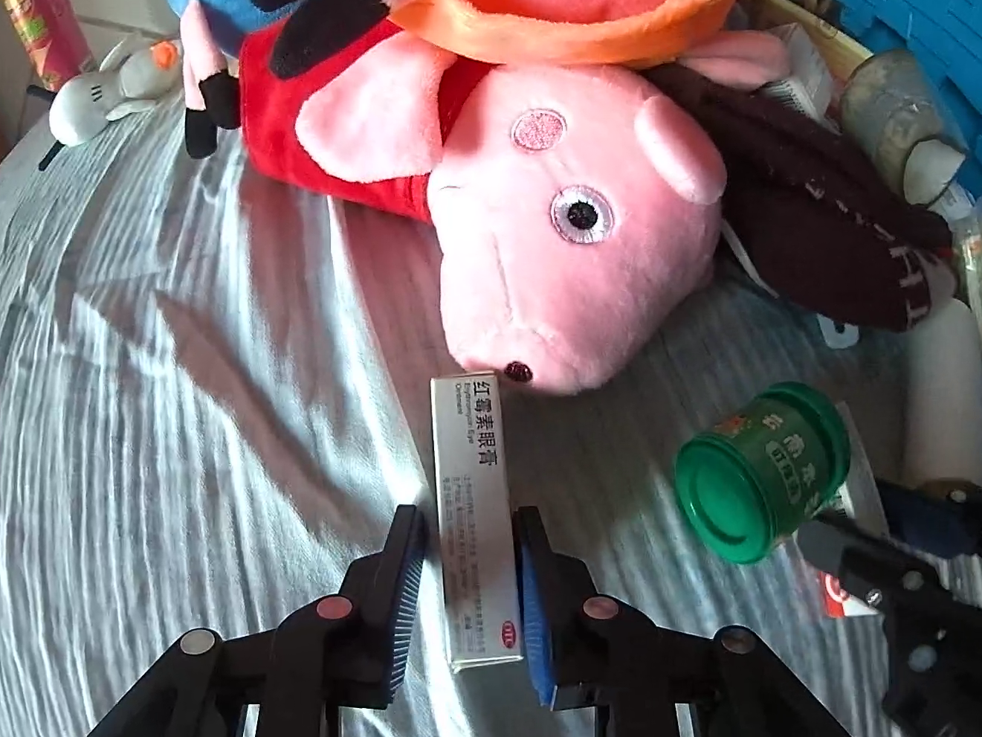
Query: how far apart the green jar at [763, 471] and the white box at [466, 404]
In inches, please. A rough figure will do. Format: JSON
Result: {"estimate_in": 3}
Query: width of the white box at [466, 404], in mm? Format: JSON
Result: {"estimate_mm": 17}
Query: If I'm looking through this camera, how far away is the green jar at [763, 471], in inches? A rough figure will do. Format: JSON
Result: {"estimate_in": 4}
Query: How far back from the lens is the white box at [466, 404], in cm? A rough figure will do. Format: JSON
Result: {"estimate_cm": 11}
